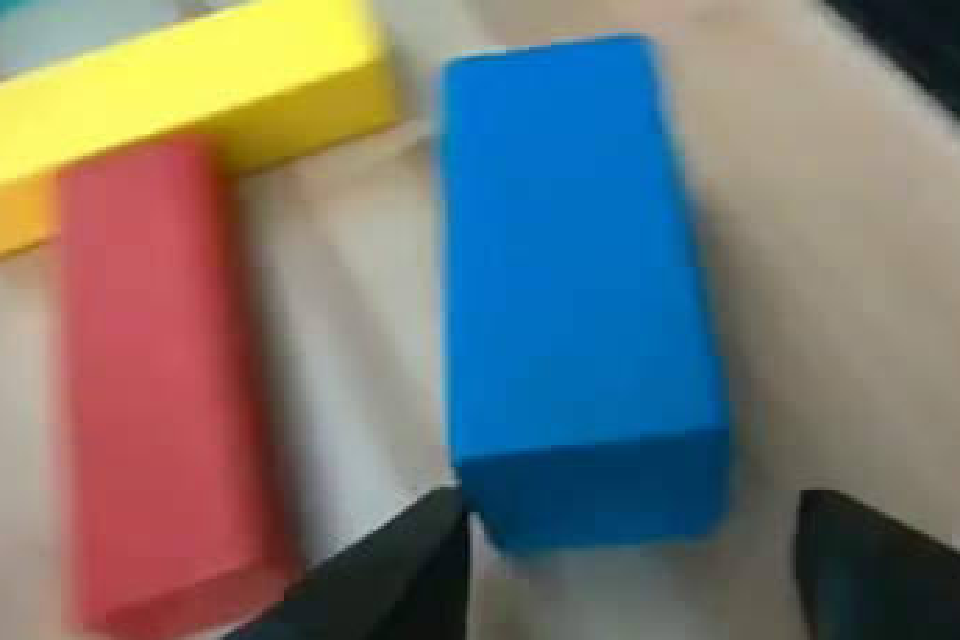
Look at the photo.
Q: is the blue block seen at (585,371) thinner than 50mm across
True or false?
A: True
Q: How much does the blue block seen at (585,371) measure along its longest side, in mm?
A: 67mm
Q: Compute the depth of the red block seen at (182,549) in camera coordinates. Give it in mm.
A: 107mm
